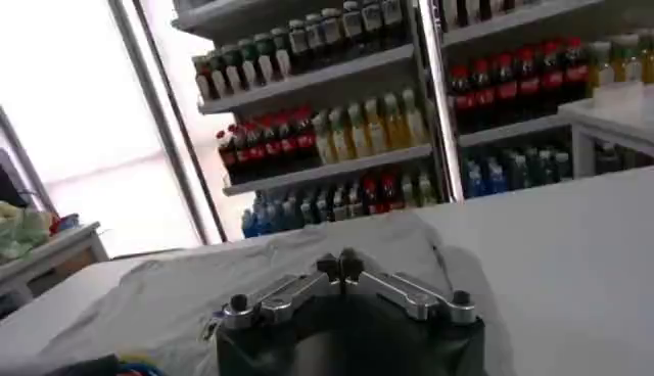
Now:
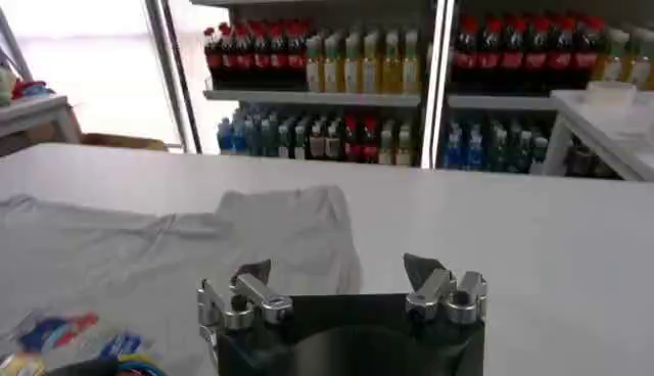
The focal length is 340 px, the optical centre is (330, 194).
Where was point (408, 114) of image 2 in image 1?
[423, 165]
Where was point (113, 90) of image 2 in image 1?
[135, 210]
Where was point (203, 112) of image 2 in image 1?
[225, 209]
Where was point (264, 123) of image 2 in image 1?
[285, 205]
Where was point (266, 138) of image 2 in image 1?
[289, 219]
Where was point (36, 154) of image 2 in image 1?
[83, 277]
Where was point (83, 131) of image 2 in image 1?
[109, 256]
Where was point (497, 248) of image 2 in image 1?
[597, 251]
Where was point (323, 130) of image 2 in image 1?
[344, 198]
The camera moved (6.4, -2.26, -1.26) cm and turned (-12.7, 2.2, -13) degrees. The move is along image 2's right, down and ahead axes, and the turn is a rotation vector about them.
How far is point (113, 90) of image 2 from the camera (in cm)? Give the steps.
In image 1: (135, 210)
Lens distortion: small
With the camera's turn undone = (135, 210) rotated by (12.7, -2.2, 13) degrees = (121, 85)
Shift in x = 121 − 113 = 8 px, too small to triangulate
Depth ≈ 231.7 cm
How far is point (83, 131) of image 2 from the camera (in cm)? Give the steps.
In image 1: (109, 256)
Lens distortion: small
With the camera's turn undone = (109, 256) rotated by (12.7, -2.2, 13) degrees = (90, 127)
Shift in x = 90 − 83 = 7 px, too small to triangulate
Depth ≈ 254.6 cm
